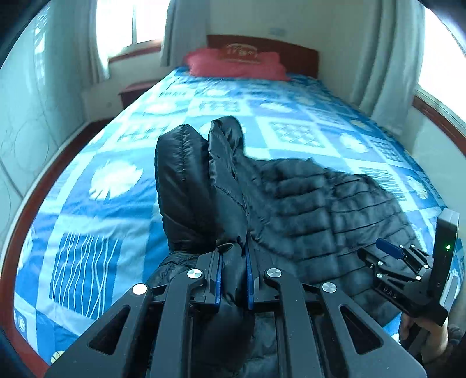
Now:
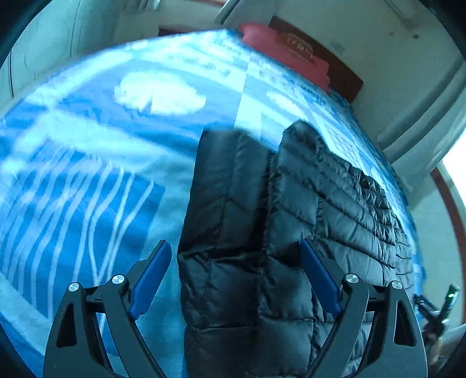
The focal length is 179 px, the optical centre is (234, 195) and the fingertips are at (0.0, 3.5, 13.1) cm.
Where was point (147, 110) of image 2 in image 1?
[108, 197]
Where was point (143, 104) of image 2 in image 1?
[105, 195]
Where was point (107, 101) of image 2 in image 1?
[86, 199]
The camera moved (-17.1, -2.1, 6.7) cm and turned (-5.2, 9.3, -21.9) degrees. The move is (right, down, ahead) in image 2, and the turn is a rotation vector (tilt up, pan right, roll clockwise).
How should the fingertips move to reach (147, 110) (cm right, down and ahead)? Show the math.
In image 1: (108, 197)
Lens distortion: too large to triangulate
Depth ~ 17.8 cm
Right of the camera ~ -10.4 cm
Down from the camera ~ -10.2 cm
From the fingertips = (right, down, depth) - fingertips = (-10.4, -10.2, 17.8) - (0.0, 3.5, 13.1) = (-10.4, -13.7, 4.7) cm
Would the fingertips close on that exact spot? no
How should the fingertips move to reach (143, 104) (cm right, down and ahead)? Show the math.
In image 1: (105, 195)
Lens distortion: too large to triangulate
Depth ~ 17.9 cm
Right of the camera ~ -11.3 cm
Down from the camera ~ -11.2 cm
From the fingertips = (right, down, depth) - fingertips = (-11.3, -11.2, 17.9) - (0.0, 3.5, 13.1) = (-11.3, -14.7, 4.8) cm
Would the fingertips close on that exact spot? no
